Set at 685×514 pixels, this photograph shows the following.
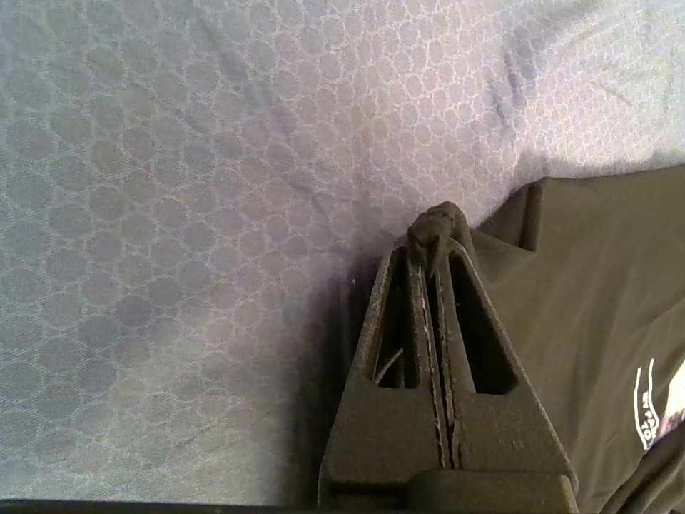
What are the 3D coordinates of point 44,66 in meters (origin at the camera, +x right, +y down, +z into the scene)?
(-0.055, -0.035, 0.092)

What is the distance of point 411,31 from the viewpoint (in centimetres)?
14.6

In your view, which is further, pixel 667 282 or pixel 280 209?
pixel 667 282

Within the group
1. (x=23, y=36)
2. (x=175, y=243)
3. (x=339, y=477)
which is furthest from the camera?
(x=175, y=243)

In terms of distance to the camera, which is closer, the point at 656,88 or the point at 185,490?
the point at 185,490

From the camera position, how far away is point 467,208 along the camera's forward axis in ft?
0.57

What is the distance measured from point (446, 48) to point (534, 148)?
0.07 m

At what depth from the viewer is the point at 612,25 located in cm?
22.7

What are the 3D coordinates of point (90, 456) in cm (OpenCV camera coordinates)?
(-5.8, 4.6, 11.2)

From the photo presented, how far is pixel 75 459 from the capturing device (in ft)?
0.36

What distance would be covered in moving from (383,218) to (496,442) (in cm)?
8.8

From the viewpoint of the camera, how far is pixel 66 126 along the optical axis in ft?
0.31

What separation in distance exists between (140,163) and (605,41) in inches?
9.05

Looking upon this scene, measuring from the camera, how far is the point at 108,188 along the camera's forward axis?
102mm

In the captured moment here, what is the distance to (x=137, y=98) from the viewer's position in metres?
0.10

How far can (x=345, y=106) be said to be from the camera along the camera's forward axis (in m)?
0.13

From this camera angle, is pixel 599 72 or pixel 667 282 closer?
pixel 599 72

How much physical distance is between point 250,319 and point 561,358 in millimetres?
180

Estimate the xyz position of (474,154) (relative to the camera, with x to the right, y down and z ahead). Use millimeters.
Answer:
(49, -38, 171)

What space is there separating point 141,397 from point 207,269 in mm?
35

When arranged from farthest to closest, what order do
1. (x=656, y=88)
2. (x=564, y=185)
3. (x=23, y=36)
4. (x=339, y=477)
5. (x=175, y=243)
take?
(x=656, y=88) → (x=564, y=185) → (x=175, y=243) → (x=23, y=36) → (x=339, y=477)

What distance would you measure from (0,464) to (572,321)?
237 mm

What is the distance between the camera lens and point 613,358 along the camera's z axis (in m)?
0.28
